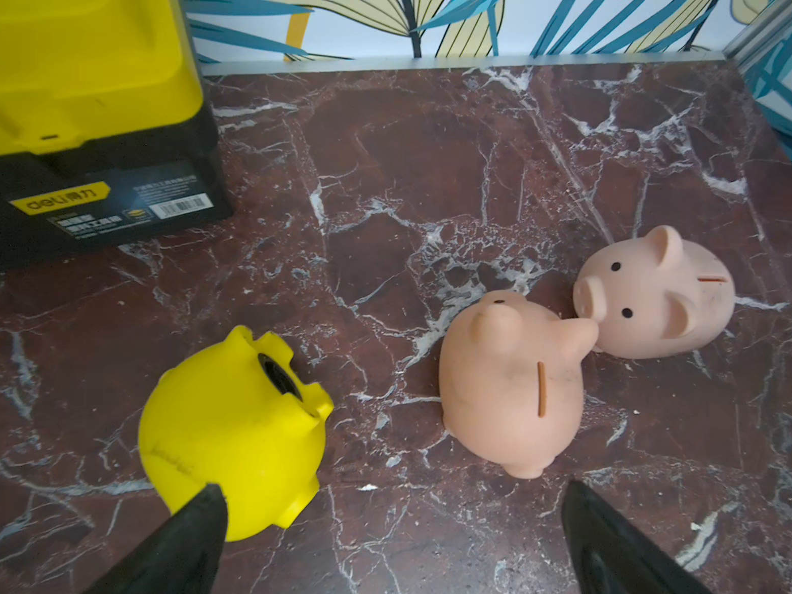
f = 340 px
Suppose the image were accidentally flipped horizontally. Would the yellow piggy bank at pixel [234, 419] then show up to the left or right of the peach-orange piggy bank at pixel [510, 381]? right
If the box drawn around the yellow piggy bank at pixel [234, 419] is expanded until it covers the peach-orange piggy bank at pixel [510, 381] too, which vertical edge of the box stays where it was, the left or right one? left
